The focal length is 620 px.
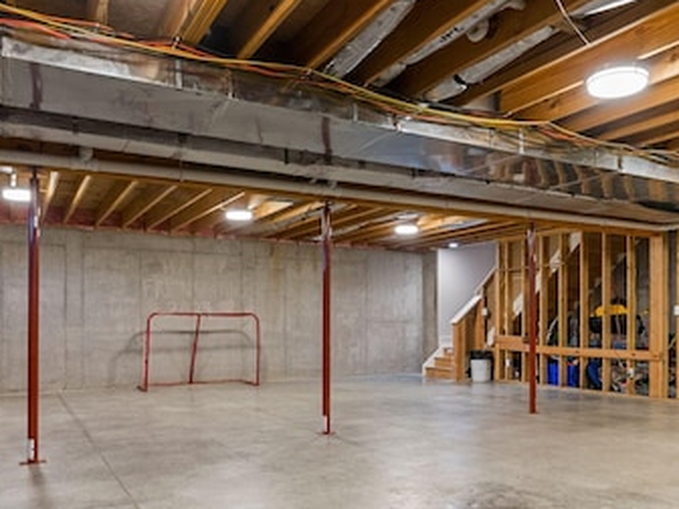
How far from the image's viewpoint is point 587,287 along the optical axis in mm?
9161

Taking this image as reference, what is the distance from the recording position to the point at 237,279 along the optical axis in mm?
10069

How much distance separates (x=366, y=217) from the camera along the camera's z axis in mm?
8156

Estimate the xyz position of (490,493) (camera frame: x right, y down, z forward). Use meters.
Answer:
(0.87, 1.39, 3.49)

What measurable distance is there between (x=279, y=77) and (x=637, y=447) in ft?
12.6

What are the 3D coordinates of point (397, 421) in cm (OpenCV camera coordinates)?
(57, 167, 603)

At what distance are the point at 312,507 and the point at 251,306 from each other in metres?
7.07

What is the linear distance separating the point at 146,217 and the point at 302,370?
3.70 m

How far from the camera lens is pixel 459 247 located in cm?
1239

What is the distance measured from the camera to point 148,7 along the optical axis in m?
3.19

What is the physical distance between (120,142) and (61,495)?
2228 millimetres

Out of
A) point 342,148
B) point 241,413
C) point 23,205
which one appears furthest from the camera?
point 23,205

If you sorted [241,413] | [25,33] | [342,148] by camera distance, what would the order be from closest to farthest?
[25,33] < [342,148] < [241,413]

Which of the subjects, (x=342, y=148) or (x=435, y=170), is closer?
(x=342, y=148)

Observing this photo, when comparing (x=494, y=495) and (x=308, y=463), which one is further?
(x=308, y=463)

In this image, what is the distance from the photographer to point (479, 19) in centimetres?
311

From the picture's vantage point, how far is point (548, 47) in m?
3.51

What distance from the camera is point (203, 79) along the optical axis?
3307 millimetres

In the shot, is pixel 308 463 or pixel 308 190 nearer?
pixel 308 463

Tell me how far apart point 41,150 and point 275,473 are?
3.21 meters

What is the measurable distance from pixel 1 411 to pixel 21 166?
3.45 metres

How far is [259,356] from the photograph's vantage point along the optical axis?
995 cm

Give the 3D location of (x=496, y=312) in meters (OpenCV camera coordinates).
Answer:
(2.57, 0.98, 10.24)
